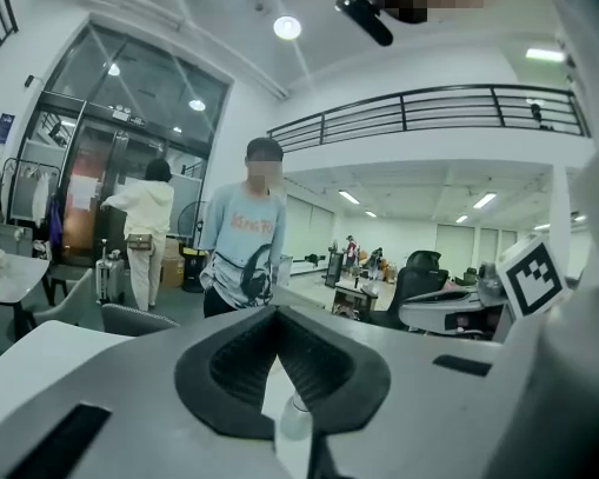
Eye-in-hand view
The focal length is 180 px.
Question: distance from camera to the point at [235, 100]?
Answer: 2.42 m.

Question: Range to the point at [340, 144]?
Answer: 2.47 m.

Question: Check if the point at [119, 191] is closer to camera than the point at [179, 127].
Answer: Yes.

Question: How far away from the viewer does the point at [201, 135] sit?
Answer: 2.33 m.

